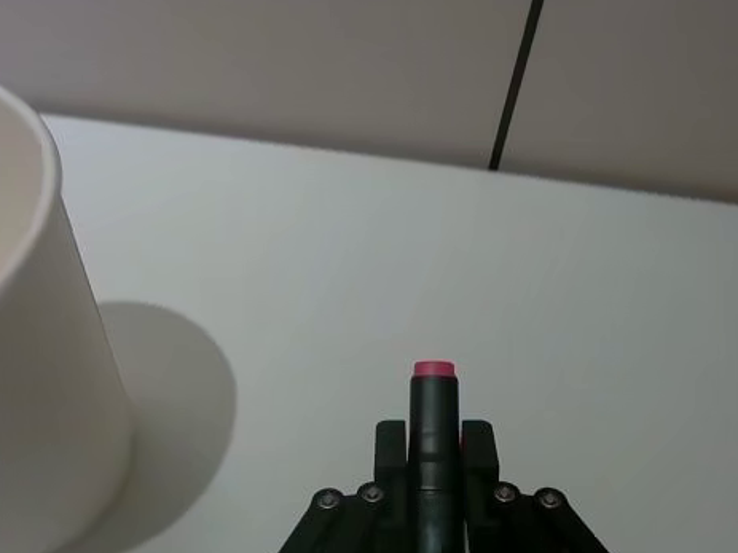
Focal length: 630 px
What distance separates the surface at (300, 442) from the camera in meters?
0.207

Need depth of the surface at (509, 128) from the camera. Use meters.
0.280

Which is the far one, the surface at (490, 384) or the surface at (735, 212)?
surface at (735, 212)

How far back from the lens is the surface at (322, 482) in meters?
0.198

